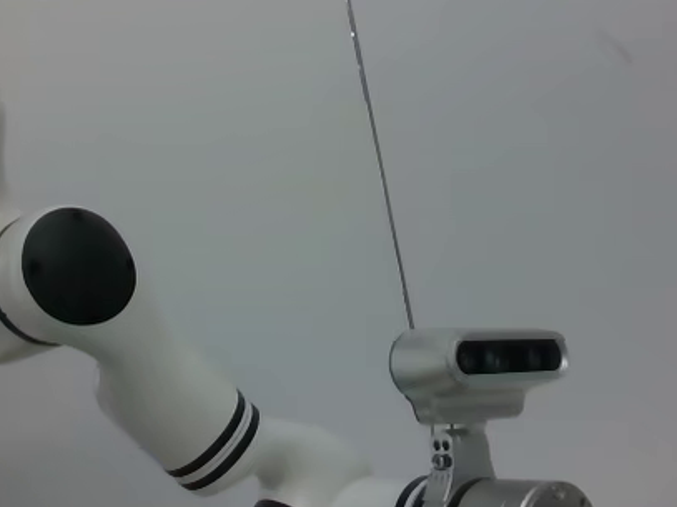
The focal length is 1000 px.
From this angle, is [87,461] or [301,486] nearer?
[301,486]

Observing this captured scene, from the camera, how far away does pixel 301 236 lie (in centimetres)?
86.1

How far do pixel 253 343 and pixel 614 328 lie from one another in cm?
31.6

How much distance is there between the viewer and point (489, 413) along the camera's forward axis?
0.527m

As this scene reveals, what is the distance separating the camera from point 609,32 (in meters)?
0.894

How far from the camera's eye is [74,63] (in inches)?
32.98

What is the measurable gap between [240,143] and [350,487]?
37.0 cm

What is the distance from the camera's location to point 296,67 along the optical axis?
860mm

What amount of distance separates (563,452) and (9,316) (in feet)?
1.798

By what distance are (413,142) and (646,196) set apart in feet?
0.701

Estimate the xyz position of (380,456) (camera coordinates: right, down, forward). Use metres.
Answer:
(0.035, 0.172, 0.867)

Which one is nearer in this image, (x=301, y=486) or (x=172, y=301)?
(x=301, y=486)

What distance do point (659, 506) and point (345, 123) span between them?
430 millimetres

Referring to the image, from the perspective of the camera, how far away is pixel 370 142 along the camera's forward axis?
34.17 inches

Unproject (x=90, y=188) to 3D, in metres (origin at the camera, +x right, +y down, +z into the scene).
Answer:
(-0.207, -0.054, 0.839)

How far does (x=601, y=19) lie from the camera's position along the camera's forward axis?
35.15 inches

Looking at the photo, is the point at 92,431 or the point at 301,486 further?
the point at 92,431

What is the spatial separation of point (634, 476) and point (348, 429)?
0.833ft

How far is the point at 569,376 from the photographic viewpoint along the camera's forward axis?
889 mm

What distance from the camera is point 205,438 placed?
1.826 feet

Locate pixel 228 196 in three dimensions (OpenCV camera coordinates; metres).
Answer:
(-0.094, -0.048, 0.854)
